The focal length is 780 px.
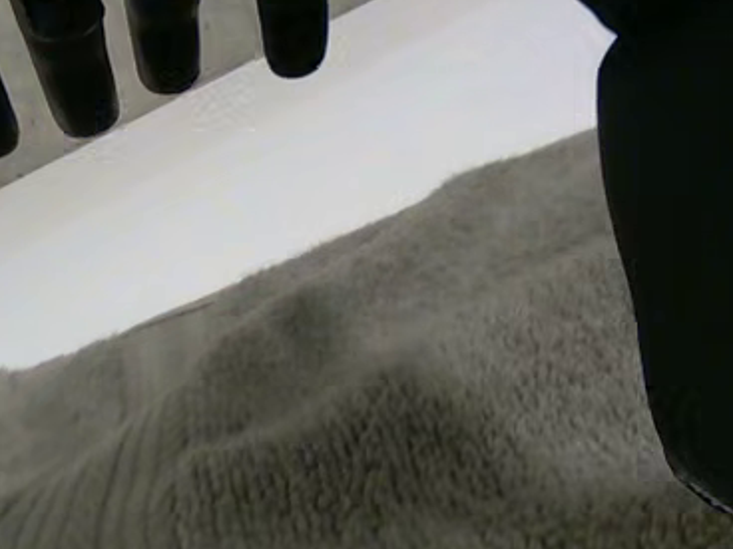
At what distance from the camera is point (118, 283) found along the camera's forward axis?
35.3 centimetres

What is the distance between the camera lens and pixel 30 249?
43.4cm

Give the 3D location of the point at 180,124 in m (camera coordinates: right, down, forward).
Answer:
(-0.131, -0.105, 0.557)

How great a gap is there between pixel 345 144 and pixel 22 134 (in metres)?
0.298

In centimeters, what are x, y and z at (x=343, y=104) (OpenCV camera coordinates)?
(-1.4, -9.7, 46.5)

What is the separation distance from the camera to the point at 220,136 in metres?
0.493

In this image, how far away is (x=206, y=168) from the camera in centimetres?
44.8

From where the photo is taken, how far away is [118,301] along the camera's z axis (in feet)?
1.105

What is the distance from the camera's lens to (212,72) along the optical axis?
64.1cm

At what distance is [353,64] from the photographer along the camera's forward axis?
0.533 metres

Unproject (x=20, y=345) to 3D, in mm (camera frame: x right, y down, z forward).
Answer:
(-152, 31, 334)

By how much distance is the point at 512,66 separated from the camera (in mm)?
427

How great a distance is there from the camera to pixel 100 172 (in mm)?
519
